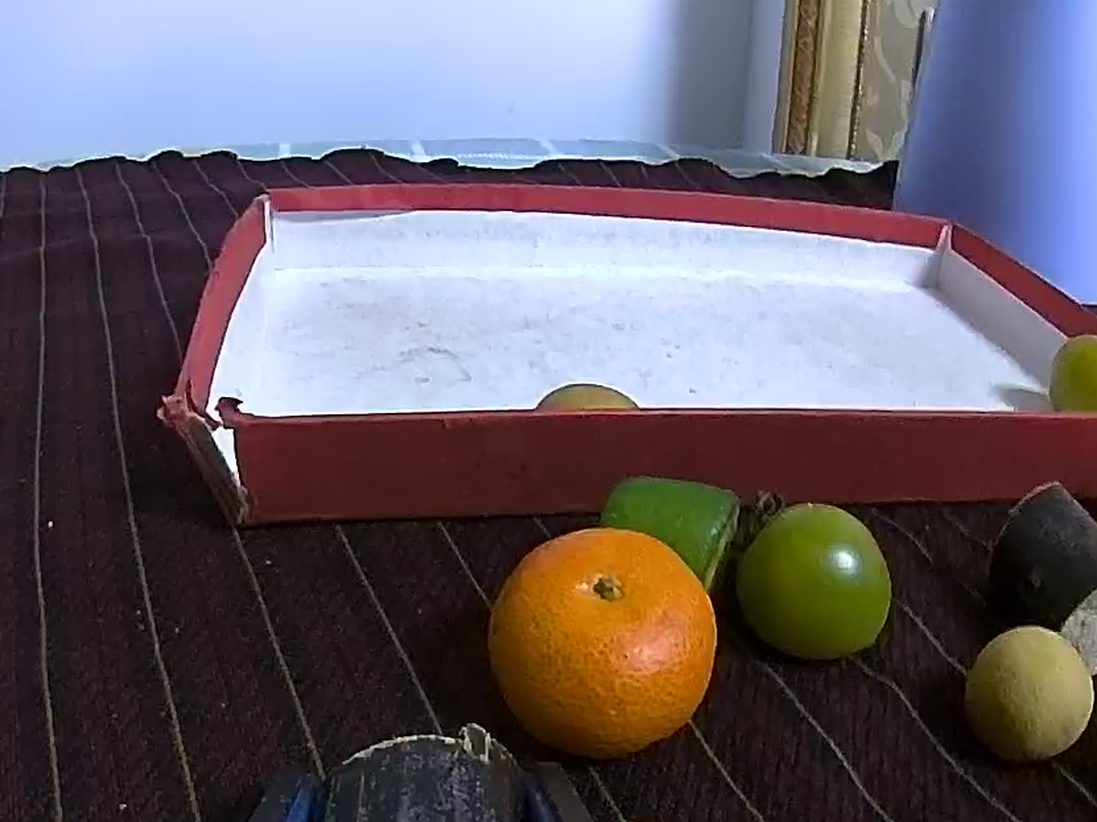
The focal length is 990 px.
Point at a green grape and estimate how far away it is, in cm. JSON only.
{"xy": [1088, 374], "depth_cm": 28.3}
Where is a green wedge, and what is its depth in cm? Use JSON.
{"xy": [671, 523], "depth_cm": 19.9}
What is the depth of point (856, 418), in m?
0.23
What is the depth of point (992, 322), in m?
0.37
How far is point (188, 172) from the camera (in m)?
0.55
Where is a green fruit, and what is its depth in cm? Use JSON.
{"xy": [812, 581], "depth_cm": 19.1}
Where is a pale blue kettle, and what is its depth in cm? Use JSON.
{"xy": [1047, 89], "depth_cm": 39.4}
